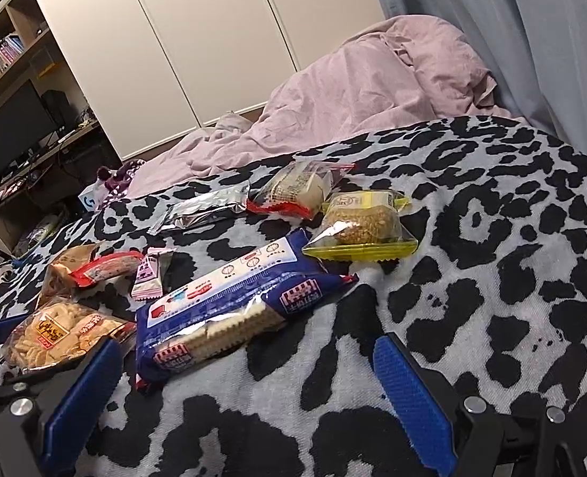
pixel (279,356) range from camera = 144 mm.
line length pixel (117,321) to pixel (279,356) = 109 mm.
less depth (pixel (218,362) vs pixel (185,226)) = Pixel (218,362).
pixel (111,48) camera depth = 1019 mm.
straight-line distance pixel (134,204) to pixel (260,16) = 1009 mm.
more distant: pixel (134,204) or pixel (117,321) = Pixel (134,204).
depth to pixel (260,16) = 982 mm.
